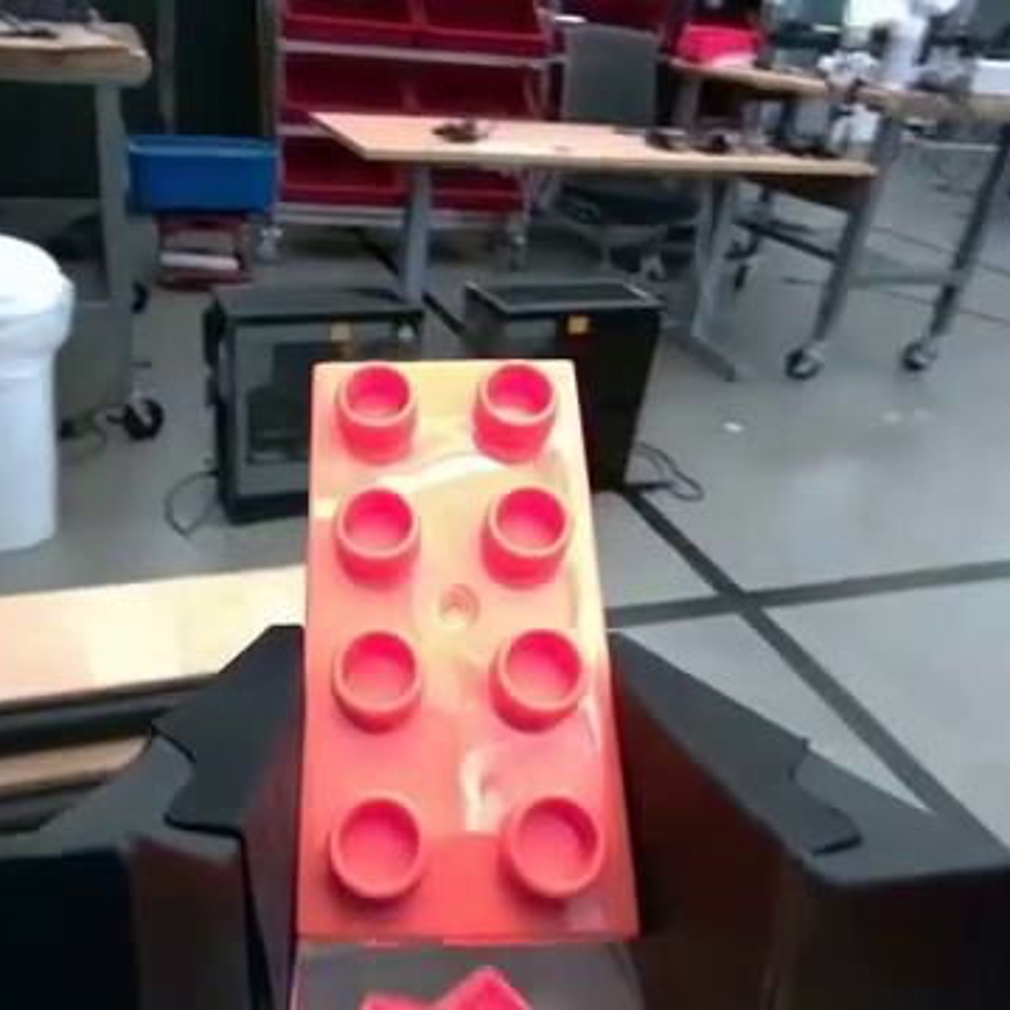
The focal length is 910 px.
Compute the real length of the orange block seen at x=467, y=845. In mm, please.
61mm

Quick check: the orange block seen at x=467, y=845 wider than 10mm?
yes

How far off is the orange block seen at x=467, y=845 from whoever took this picture? In mm, please.
83mm

